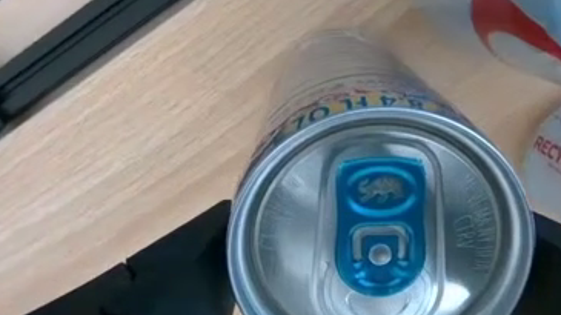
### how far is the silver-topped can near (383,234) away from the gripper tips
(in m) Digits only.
0.029

